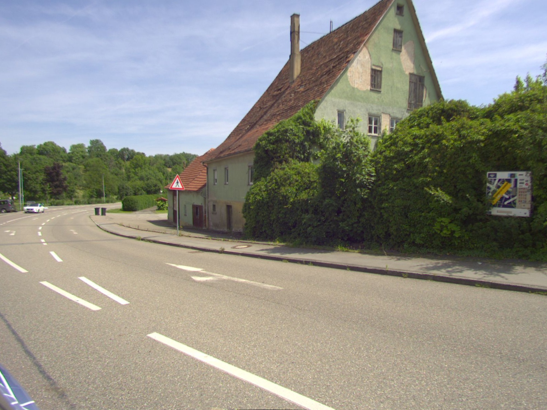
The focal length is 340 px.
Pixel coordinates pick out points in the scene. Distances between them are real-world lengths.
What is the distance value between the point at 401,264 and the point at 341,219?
2.99 metres

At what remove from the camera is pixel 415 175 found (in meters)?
9.57

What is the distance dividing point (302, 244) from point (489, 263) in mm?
5465

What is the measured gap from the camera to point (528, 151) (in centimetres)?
759

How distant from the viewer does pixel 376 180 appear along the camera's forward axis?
1107 cm

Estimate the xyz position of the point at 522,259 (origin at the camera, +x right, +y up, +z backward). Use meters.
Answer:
(5.53, -1.18, -7.64)

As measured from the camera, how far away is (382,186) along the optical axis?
10224 millimetres

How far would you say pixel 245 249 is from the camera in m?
11.9

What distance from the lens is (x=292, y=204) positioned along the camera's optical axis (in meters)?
13.0

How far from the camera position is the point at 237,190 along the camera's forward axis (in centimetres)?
2058

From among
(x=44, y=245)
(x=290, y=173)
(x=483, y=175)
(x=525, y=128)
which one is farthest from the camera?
(x=44, y=245)

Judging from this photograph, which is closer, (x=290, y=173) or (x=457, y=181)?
(x=457, y=181)

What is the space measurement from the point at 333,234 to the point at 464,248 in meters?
3.96

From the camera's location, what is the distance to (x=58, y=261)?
33.1ft

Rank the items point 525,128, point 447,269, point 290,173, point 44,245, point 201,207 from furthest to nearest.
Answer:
1. point 201,207
2. point 44,245
3. point 290,173
4. point 525,128
5. point 447,269

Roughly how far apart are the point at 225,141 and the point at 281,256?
17.7 meters

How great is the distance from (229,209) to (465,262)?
53.5 ft

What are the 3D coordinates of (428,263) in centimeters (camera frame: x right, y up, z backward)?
(360, -132, -797)

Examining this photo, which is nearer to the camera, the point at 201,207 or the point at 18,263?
the point at 18,263

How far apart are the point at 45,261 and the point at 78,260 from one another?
872mm

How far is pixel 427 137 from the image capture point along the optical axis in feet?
32.0

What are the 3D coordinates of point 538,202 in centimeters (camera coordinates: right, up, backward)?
(591, 5, -768)

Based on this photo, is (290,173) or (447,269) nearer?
(447,269)
